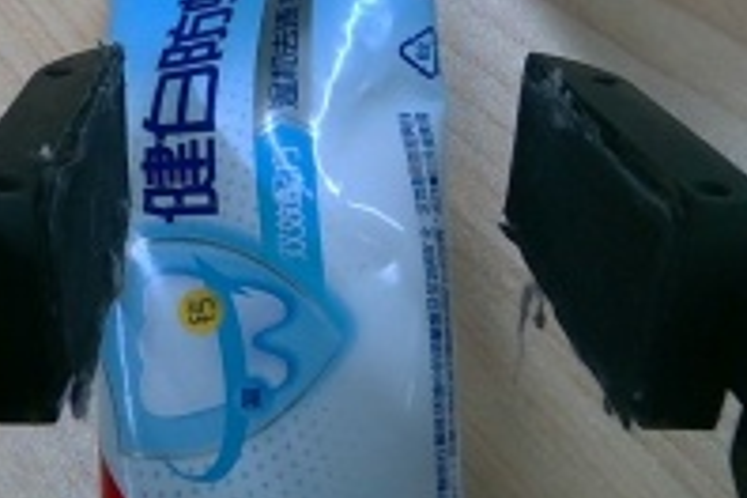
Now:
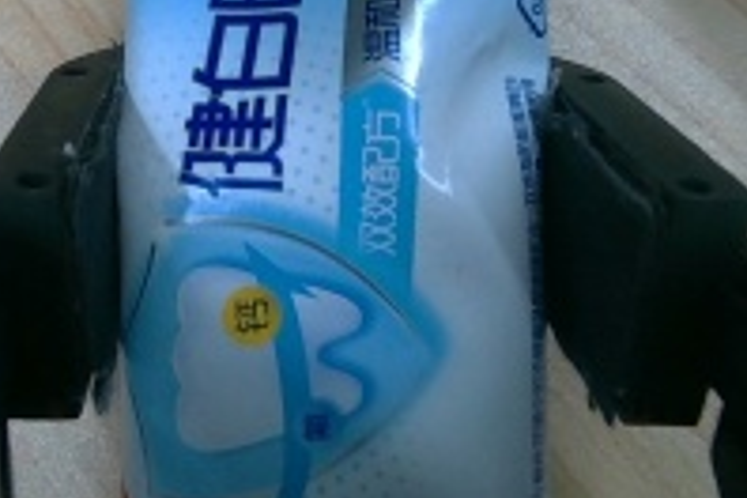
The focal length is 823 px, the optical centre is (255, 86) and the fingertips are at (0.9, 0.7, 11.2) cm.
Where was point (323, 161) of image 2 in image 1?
[244, 189]
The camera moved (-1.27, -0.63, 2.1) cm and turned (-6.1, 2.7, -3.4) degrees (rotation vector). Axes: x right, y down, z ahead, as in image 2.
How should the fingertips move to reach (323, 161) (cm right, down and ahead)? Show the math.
Match in image 1: (244, 189)
Lens distortion: small
Without the rotation = (244, 189) rotated by (6.1, -2.7, 3.4) degrees = (202, 99)
Shift in x = 202 - 323 = -121 px
Pixels from centre = 202 - 255 = -53 px
Depth = (focal length * move right - pixels from centre * move ahead) / shift = (823 * (-1.27) - (-53) * 2.1) / (-121) = (-1045.21 - (-111.3)) / (-121) = -933.91 / (-121) = 7.7 cm
Right of the camera = (x - centre x) * depth / focal length = (323 - 255) * 7.7 / 823 = 0.6 cm
Down from the camera = (y - centre y) * depth / focal length = (161 - 86) * 7.7 / 823 = 0.7 cm
From the fingertips = (right, down, depth) - fingertips = (0.6, 0.7, 7.7) - (0.9, 0.7, 11.2) = (-0.3, 0.0, -3.5) cm
Would closing now pinch that exact spot? maybe
